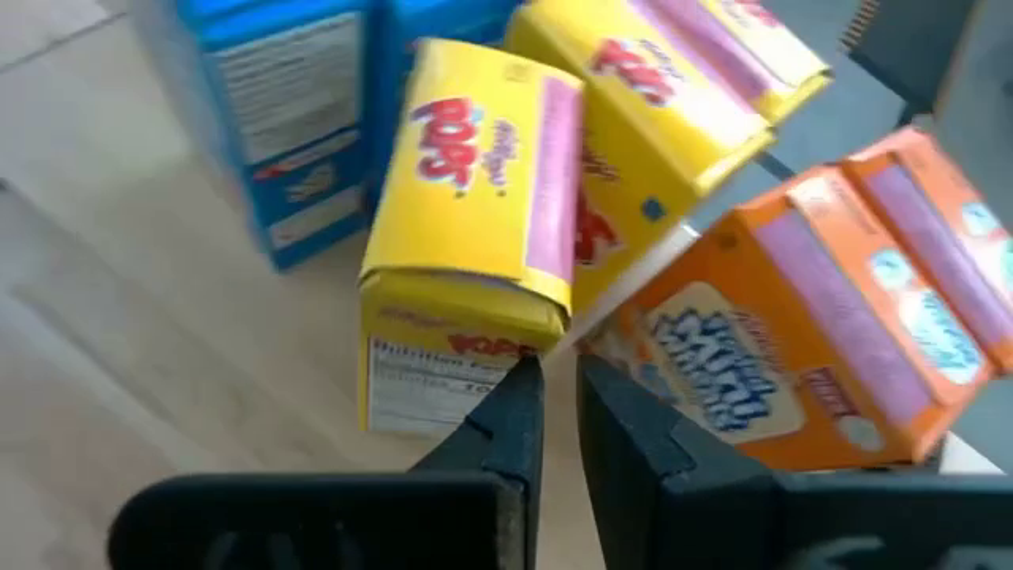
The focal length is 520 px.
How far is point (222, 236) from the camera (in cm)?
21.9
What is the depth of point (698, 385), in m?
0.159
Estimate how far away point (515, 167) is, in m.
0.107
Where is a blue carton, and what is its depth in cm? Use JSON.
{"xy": [258, 60], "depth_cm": 11.9}
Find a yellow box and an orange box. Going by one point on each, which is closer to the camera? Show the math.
Yellow box: at (466, 276), depth ≈ 9.7 cm
Orange box: at (789, 334), depth ≈ 12.7 cm
Depths: 9.7 < 12.7
Closer: yellow box
